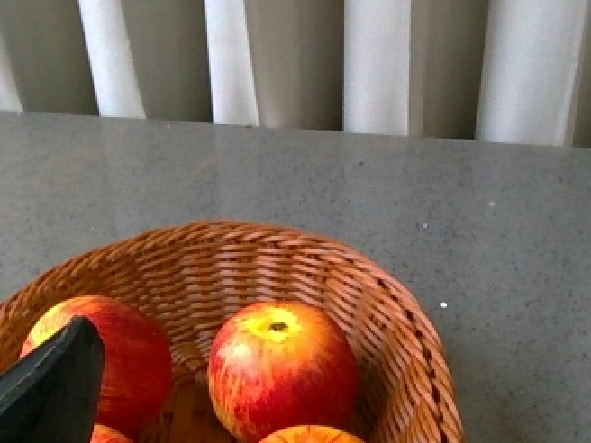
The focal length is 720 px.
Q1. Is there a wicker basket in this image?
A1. yes

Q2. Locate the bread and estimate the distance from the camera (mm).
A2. This photo doesn't show any bread.

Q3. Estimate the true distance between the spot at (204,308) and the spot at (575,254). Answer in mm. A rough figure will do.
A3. 273 millimeters

